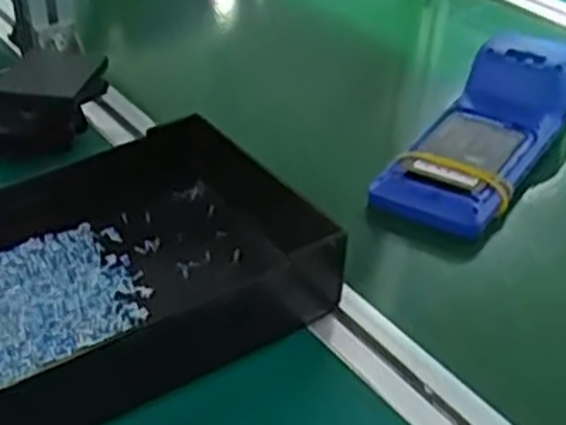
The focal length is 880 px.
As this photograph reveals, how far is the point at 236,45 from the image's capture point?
126.7cm

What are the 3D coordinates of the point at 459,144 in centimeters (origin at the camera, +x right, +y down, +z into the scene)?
(12.6, -4.8, 64.4)

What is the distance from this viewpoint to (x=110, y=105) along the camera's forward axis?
2.244 ft

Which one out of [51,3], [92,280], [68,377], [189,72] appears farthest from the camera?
[189,72]

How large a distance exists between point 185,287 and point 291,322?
0.235 feet

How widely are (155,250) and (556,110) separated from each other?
0.326m

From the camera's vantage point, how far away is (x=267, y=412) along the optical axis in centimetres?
44.6

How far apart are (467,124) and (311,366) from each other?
0.884 ft

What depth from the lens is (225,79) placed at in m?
1.308

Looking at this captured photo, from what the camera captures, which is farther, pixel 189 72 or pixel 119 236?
pixel 189 72

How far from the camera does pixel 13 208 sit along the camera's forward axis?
0.522 m

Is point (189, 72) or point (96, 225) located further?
point (189, 72)

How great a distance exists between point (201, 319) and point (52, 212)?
6.25 inches

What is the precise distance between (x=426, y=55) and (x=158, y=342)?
72.4 centimetres

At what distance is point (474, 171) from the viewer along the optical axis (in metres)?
0.607

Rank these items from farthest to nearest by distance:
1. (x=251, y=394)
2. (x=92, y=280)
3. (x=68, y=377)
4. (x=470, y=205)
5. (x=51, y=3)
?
(x=51, y=3) > (x=470, y=205) > (x=92, y=280) > (x=251, y=394) > (x=68, y=377)

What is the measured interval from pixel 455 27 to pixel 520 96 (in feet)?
1.264

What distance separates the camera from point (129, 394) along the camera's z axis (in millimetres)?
441

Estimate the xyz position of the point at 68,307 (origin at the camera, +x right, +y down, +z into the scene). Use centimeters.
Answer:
(-12.0, 5.3, 48.7)

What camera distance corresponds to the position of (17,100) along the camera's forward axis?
62.3 cm

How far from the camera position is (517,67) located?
0.683 m

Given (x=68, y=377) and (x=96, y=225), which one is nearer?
(x=68, y=377)

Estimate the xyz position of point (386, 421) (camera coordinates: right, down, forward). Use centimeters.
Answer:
(5.1, 10.4, 43.8)
